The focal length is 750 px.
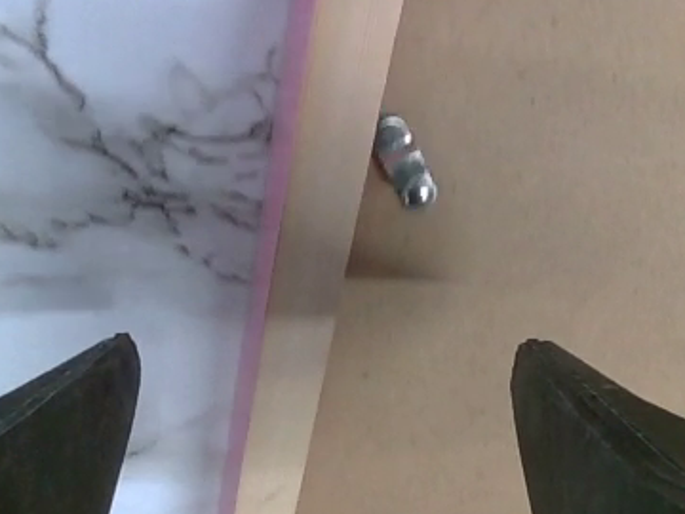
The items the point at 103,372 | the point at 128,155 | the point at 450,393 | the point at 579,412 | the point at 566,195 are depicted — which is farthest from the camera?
the point at 450,393

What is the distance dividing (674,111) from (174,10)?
4.30 inches

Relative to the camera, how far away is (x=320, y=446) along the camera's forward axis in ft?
0.619

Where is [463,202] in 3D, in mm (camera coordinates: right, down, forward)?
(27, -12, 163)

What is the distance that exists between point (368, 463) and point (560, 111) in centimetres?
10.2

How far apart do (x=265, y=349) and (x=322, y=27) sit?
0.222 feet

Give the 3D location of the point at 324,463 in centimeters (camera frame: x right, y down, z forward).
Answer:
(-0.5, 5.3, 19.2)

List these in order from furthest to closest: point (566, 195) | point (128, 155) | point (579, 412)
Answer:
point (566, 195)
point (128, 155)
point (579, 412)

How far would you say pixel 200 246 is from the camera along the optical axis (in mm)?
162

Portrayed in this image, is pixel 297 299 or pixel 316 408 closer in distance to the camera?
pixel 297 299

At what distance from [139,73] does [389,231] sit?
0.197 ft

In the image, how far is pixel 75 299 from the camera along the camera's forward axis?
0.530 feet

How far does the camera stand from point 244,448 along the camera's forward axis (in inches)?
6.75

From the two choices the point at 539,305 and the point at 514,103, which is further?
the point at 539,305

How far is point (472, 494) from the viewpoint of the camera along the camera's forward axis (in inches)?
8.30

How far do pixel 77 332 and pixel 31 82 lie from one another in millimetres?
56

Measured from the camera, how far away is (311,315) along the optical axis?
0.521 ft

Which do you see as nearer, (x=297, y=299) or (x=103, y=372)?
(x=103, y=372)

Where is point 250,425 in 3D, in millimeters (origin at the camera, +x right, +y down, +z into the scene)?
(-21, 38, 168)

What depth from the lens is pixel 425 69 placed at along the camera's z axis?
0.482 ft

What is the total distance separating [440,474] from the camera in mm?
204

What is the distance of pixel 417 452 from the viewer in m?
0.198

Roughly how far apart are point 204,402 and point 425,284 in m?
0.062
